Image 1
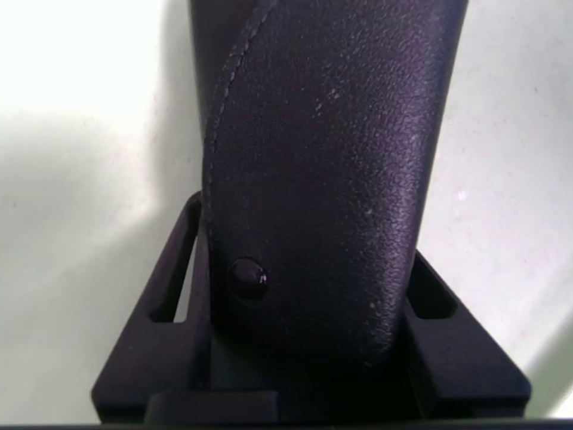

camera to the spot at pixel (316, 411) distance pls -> 0.098 m
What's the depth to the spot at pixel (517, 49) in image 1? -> 0.141 m
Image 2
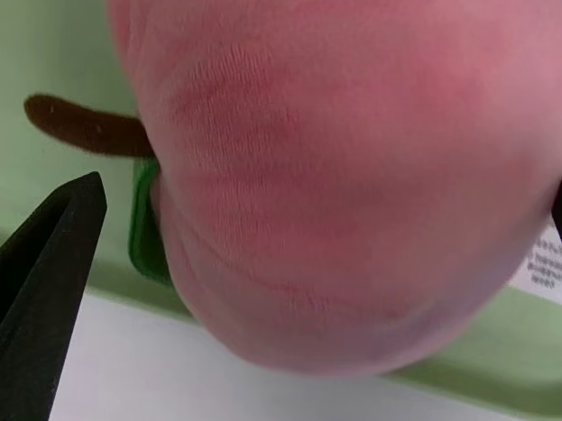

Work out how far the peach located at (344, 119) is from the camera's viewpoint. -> 0.101 m
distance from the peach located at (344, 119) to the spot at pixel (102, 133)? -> 0.064 m
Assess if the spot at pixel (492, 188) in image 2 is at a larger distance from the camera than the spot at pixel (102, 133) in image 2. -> no
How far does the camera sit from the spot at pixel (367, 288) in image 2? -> 0.111 m
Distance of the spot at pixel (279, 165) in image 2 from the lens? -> 0.104 m
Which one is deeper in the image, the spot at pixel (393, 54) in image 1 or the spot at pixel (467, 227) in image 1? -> the spot at pixel (467, 227) in image 1
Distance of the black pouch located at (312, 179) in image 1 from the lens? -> 0.087 m
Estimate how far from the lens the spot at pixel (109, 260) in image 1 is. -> 0.126 m
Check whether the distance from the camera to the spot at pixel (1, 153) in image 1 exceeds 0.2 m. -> no
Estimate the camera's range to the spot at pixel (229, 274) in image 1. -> 0.095 m
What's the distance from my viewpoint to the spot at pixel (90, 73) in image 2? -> 0.183 m
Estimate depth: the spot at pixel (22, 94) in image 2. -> 0.186 m
